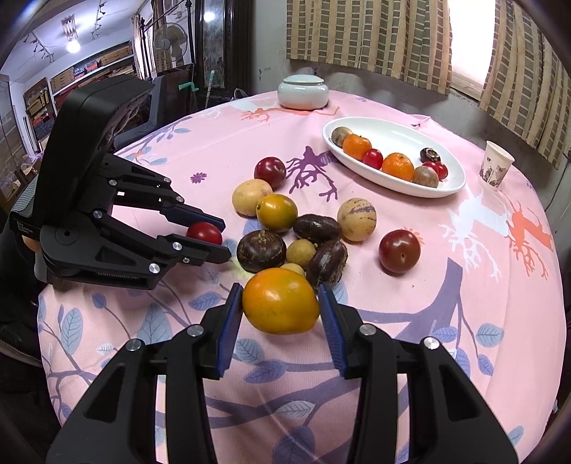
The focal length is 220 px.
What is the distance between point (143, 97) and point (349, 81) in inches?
47.46

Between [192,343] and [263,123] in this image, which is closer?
[192,343]

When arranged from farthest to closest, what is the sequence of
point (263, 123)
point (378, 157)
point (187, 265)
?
point (263, 123), point (378, 157), point (187, 265)

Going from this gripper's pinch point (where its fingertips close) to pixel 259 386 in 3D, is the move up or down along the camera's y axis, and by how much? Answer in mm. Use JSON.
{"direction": "down", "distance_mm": 68}

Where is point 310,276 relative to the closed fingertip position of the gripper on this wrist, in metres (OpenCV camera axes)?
(0.020, -0.004, 0.032)

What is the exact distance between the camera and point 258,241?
0.626ft

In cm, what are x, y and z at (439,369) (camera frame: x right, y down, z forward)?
(5.3, 4.6, 4.9)

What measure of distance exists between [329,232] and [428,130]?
489 millimetres

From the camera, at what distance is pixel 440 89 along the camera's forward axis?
0.617m

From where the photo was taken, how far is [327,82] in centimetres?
103.3

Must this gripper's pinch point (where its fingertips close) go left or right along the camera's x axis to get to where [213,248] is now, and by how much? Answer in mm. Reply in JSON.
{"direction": "left", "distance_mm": 54}

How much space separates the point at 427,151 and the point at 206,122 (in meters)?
0.464

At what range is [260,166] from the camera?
25.7cm

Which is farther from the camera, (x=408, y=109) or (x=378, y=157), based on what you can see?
(x=408, y=109)

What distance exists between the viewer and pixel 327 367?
134 mm

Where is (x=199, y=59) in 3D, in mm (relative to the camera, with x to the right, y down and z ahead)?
(-680, -1429, 1283)

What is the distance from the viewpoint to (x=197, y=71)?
1.374 m

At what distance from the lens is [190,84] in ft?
4.310

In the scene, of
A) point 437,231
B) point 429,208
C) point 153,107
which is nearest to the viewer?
point 437,231

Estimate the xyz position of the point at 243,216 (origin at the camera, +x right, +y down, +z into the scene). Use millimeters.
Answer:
(-44, -18, 241)

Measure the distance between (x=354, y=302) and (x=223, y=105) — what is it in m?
0.581

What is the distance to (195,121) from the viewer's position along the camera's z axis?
45.0 centimetres

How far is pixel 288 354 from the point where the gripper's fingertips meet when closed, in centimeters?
5.4

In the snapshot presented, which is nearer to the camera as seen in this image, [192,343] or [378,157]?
[192,343]

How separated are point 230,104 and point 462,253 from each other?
614 millimetres

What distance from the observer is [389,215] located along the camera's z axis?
235 millimetres

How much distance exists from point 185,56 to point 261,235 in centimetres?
217.4
